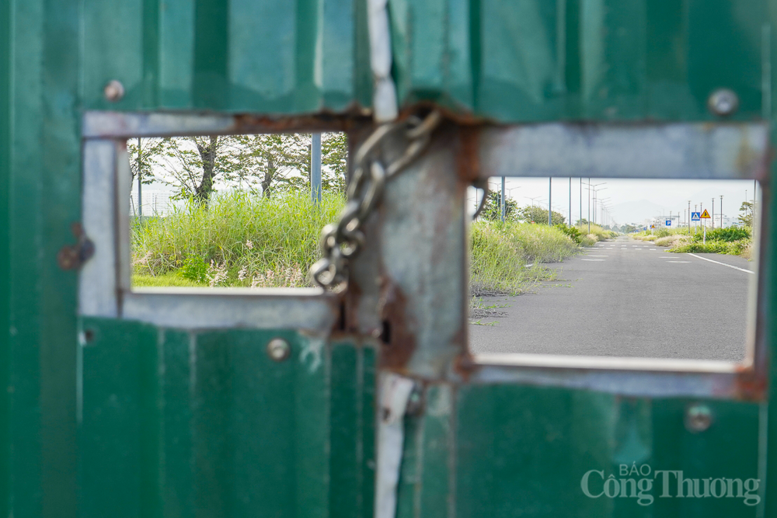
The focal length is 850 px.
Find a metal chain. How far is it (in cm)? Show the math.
Location: (366, 197)
Opposite edges: (318, 284), (434, 110)
Apparent span = √((434 - 318)² + (284 - 110)²) = 209 px
Real span ≈ 17.0 cm
Depth = focal length · real span / apparent span = 850 · 17.0 / 209 = 69.1 cm
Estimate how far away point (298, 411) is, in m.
0.72
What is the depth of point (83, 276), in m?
0.74
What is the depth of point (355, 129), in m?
0.71
